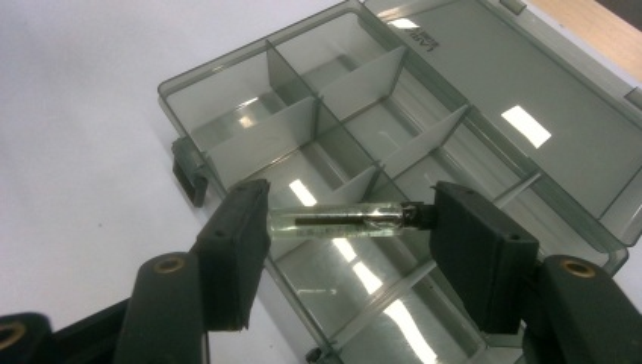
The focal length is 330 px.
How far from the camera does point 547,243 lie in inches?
7.29

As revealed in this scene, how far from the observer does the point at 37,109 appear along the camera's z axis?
19.8 centimetres

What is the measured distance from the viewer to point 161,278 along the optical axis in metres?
0.06

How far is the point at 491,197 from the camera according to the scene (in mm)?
192

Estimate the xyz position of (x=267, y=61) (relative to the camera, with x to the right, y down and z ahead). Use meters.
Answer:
(-0.031, -0.070, 0.191)

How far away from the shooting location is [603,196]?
19.4 cm

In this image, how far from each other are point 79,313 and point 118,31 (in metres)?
0.19

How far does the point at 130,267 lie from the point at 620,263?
226 millimetres

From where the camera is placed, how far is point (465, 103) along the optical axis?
16.9 cm

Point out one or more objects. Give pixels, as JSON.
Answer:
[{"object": "small clear vial", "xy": [338, 219]}]

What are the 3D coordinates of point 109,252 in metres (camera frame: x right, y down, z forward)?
(-0.107, 0.036, 0.166)

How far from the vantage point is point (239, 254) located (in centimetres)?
6.8

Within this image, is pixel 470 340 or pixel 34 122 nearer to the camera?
pixel 470 340

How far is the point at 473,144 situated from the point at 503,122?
0.04 m

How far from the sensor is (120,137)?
7.65 inches

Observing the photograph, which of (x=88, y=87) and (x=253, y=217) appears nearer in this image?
(x=253, y=217)

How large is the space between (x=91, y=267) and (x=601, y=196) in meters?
0.28

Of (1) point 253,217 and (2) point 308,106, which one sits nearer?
(1) point 253,217
